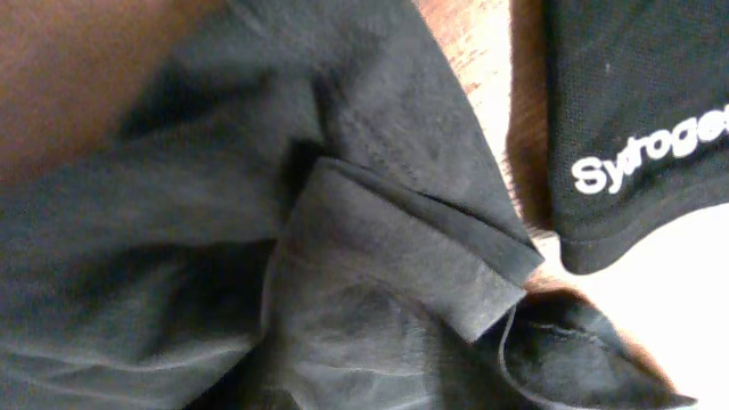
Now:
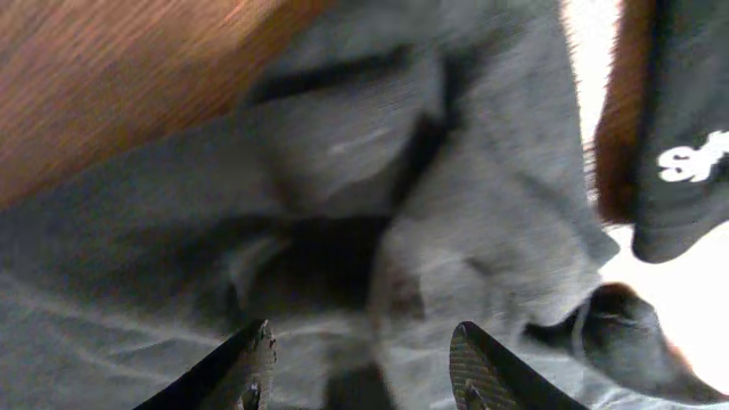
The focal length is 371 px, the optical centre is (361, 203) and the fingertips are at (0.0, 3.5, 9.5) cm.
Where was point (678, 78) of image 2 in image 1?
[576, 87]
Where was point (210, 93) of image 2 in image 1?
[92, 123]
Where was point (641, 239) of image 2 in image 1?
[566, 251]
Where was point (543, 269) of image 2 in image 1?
[438, 289]
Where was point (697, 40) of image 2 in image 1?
[591, 47]
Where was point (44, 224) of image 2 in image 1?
out of view
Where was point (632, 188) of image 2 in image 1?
[549, 200]
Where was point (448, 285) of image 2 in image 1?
[355, 306]
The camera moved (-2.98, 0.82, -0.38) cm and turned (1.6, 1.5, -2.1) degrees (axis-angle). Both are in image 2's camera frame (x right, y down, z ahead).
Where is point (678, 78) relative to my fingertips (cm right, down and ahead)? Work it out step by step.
Same point in image 1: (576, 87)
Lens distortion: small
Without the rotation = (576, 87) rotated by (-1.6, -1.5, 2.1) degrees = (565, 107)
Disparity in x = 565 − 678 = -113 px
Pixels from centre = 565 − 361 = 204 px
Depth = (focal length × move right − pixels from centre × move ahead) ÷ disparity = (371 × (-2.98) − 204 × (-0.38)) ÷ (-113) = (-1105.58 − (-77.52)) ÷ (-113) = -1028.06 ÷ (-113) = 9.1 cm
Right of the camera = (x − centre x) × depth ÷ focal length = (678 − 361) × 9.1 ÷ 371 = 7.8 cm
Down from the camera = (y − centre y) × depth ÷ focal length = (78 − 203) × 9.1 ÷ 371 = -3.1 cm
From the fingertips = (right, down, depth) − fingertips = (7.8, -3.1, 9.1) − (0.0, 3.5, 9.5) = (7.8, -6.6, -0.4) cm
If I closed now, would that point be between the fingertips? no
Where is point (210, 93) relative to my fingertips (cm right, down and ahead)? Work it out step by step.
Same point in image 1: (92, 123)
Lens distortion: small
Without the rotation = (92, 123) rotated by (-1.6, -1.5, 2.1) degrees = (82, 122)
Disparity in x = 82 − 210 = -128 px
Pixels from centre = 82 − 361 = -279 px
Depth = (focal length × move right − pixels from centre × move ahead) ÷ disparity = (371 × (-2.98) − (-279) × (-0.38)) ÷ (-128) = (-1105.58 − 106.02) ÷ (-128) = -1211.6 ÷ (-128) = 9.5 cm
Right of the camera = (x − centre x) × depth ÷ focal length = (210 − 361) × 9.5 ÷ 371 = -3.9 cm
Down from the camera = (y − centre y) × depth ÷ focal length = (93 − 203) × 9.5 ÷ 371 = -2.8 cm
From the fingertips = (right, down, depth) − fingertips = (-3.9, -2.8, 9.5) − (0.0, 3.5, 9.5) = (-3.9, -6.3, 0.0) cm
If I closed now, would that point be between the fingertips? no
